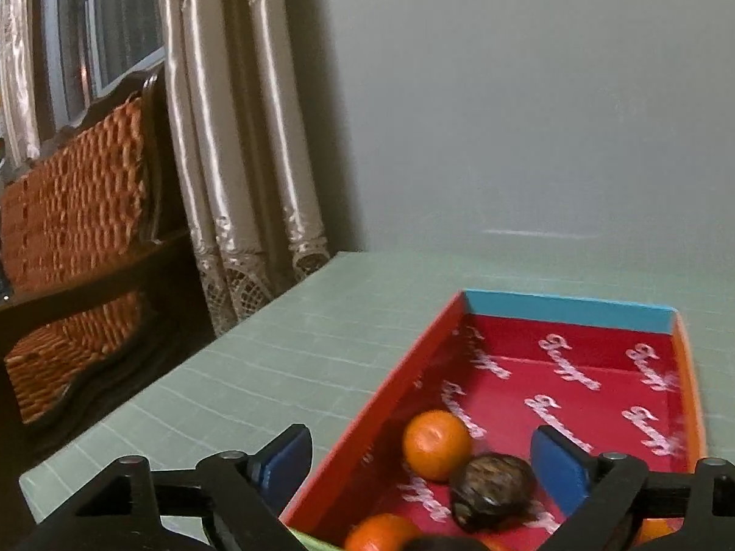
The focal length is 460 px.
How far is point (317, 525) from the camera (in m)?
0.190
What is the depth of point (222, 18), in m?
0.518
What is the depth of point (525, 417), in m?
0.301
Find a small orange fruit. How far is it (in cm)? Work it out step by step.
Location: (438, 445)
Edges: (410, 467), (460, 420)
Size in pixels = √((460 − 410)² + (467 − 420)²) = 69 px
Actual size ≈ 4.0 cm
Distance from the camera = focal length × actual size ÷ size in pixels = 460 × 4.0 ÷ 69 = 26.7 cm
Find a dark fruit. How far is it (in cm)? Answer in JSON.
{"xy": [492, 489], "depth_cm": 21.6}
